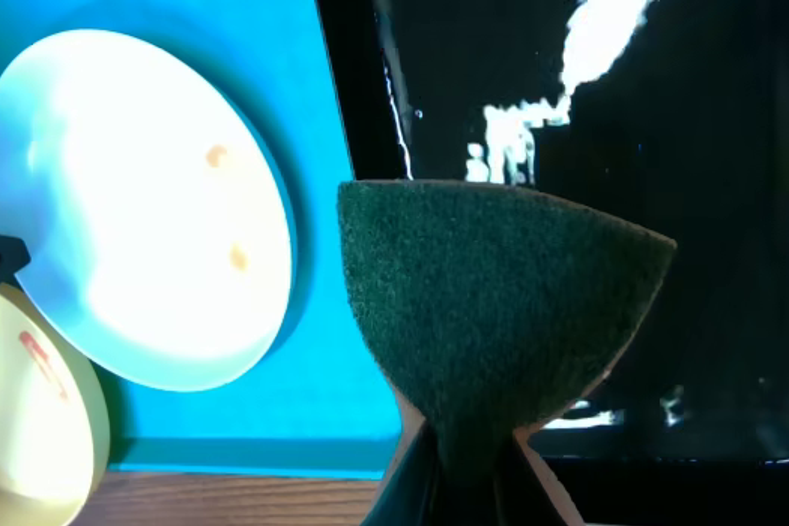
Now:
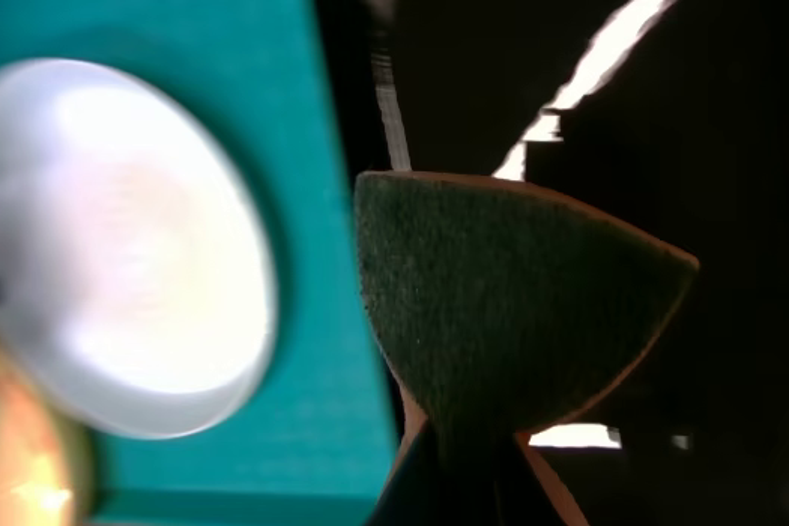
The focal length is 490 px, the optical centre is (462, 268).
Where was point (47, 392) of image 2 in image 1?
[72, 348]
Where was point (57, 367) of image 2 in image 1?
[81, 324]
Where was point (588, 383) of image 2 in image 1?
on the gripper
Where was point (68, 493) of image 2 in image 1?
[92, 441]
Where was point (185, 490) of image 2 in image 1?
[201, 441]
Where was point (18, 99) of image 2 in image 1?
[46, 68]
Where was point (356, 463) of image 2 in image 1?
[363, 417]
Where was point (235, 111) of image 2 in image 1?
[256, 86]
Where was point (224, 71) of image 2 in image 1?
[246, 47]
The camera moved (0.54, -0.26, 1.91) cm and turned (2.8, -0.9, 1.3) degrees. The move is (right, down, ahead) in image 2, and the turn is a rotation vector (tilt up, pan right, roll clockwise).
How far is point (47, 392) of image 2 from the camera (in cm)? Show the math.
In image 1: (72, 348)
Lens distortion: small
With the camera's turn undone = (72, 348) rotated by (-2.8, 0.9, -1.3) degrees = (83, 380)
Shift in x = 83 - 47 = 36 px
Pixels from centre = 83 - 462 = -379 px
Depth = (focal length * move right - pixels from centre * move ahead) / shift = (490 * 0.54 - (-379) * 1.91) / 36 = (264.6 - (-723.89)) / 36 = 988.49 / 36 = 27.5 cm
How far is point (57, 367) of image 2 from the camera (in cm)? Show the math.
In image 1: (81, 324)
Lens distortion: small
With the camera's turn undone = (81, 324) rotated by (-2.8, 0.9, -1.3) degrees = (92, 356)
Shift in x = 92 - 57 = 35 px
Pixels from centre = 92 - 462 = -370 px
Depth = (focal length * move right - pixels from centre * move ahead) / shift = (490 * 0.54 - (-370) * 1.91) / 35 = (264.6 - (-706.7)) / 35 = 971.3 / 35 = 27.8 cm
